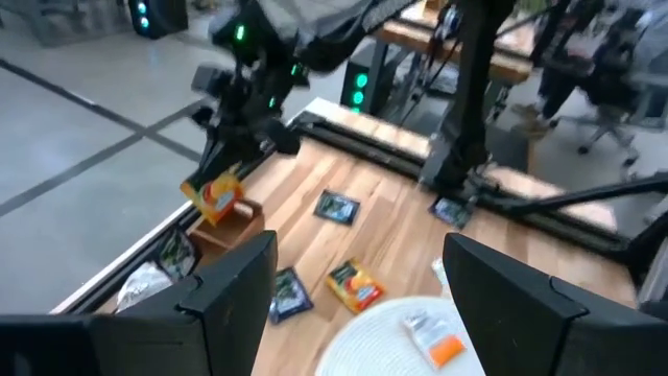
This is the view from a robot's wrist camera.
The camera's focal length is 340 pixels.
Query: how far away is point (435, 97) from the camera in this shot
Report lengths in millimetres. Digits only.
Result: 2565
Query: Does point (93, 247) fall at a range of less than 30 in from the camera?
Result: No.
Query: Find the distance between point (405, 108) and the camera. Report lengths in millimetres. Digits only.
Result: 2369
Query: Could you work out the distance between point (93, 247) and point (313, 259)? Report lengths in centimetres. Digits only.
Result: 131.3
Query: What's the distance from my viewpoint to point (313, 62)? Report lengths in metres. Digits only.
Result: 0.438
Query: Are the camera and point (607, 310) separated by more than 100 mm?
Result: No.
